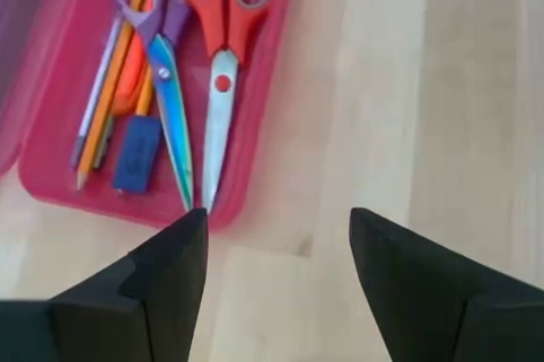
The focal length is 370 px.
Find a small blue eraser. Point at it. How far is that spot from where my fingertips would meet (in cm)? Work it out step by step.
Where the fingertips would meet: pixel (281, 226), depth ~ 11.0 cm
Small blue eraser: pixel (134, 153), depth ~ 22.8 cm
Forward = object depth - fingertip depth = 22.8 - 11.0 = 11.8 cm
Right of the fingertips ~ -8.1 cm
Down from the fingertips ~ -2.4 cm
Distance = sqrt(forward**2 + right**2 + down**2) = sqrt(11.8**2 + (-8.1)**2 + (-2.4)**2) = 14.5 cm
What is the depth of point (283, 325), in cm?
19.1
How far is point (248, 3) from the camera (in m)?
0.238
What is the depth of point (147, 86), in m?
0.240
